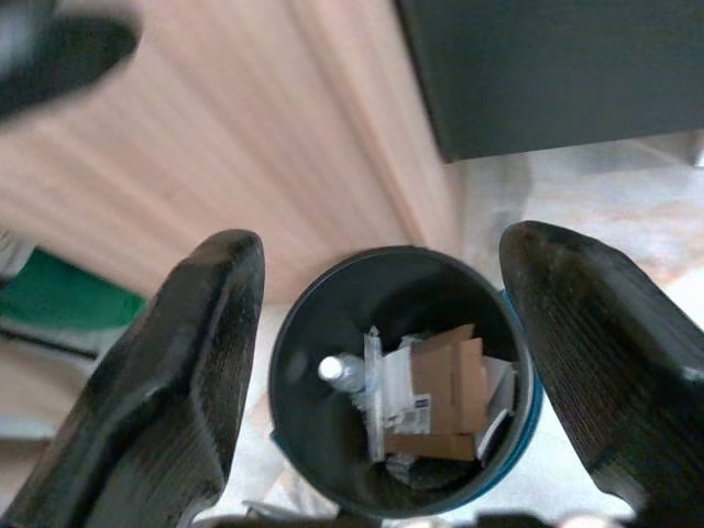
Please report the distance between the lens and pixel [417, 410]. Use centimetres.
57.9 centimetres.

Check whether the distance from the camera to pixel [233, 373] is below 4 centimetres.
No.

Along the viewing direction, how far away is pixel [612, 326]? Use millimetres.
63 millimetres.

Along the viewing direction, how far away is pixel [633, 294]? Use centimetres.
6.3 centimetres.

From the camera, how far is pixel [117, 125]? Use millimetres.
349 millimetres.

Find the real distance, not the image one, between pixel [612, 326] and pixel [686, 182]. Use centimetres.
92.2 centimetres.

